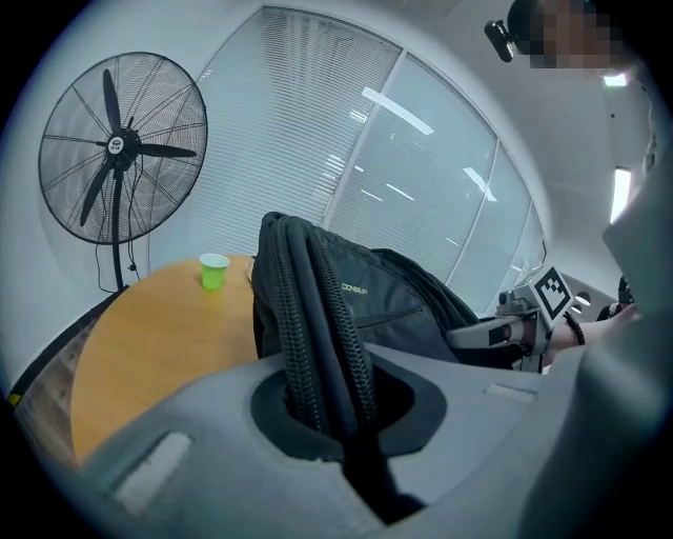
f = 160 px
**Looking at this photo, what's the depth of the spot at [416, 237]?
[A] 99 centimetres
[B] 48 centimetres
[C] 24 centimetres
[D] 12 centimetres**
A

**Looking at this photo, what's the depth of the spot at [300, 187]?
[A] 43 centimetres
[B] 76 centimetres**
B

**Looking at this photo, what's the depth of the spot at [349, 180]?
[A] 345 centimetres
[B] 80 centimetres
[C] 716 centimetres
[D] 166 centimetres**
B

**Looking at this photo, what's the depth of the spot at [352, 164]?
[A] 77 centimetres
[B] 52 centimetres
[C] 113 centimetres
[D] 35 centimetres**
A

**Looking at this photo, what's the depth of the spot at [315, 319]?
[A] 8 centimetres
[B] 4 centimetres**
A

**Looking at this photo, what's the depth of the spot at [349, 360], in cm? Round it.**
7 centimetres

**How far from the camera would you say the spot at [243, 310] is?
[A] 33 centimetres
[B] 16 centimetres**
A

